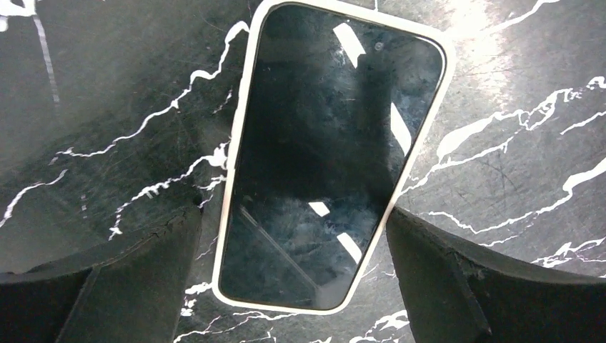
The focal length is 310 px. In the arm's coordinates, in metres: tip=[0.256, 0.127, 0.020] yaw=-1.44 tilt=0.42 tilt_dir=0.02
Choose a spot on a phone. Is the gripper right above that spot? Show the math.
Phone: at (348, 75)
Spot straight below the gripper: (292, 211)
Gap right in the image ≈ 0.020 m
Gap up in the image ≈ 0.065 m
Image right, in the arm's axes = (cos(yaw), sin(yaw)) = (cos(-1.44), sin(-1.44)) = (0.130, -0.991)
Image up, in the arm's axes = (-sin(yaw), cos(yaw)) = (0.991, 0.130)
Move = gap right × image right + gap up × image up = 0.020 × (0.130, -0.991) + 0.065 × (0.991, 0.130) = (0.067, -0.011) m
New position = tip + move = (0.256, 0.127) + (0.067, -0.011) = (0.323, 0.116) m
Distance to move = √(0.067² + (-0.011)²) = 0.068 m
Lined up (within 0.02 m)? 0.068 ≥ 0.02, so no
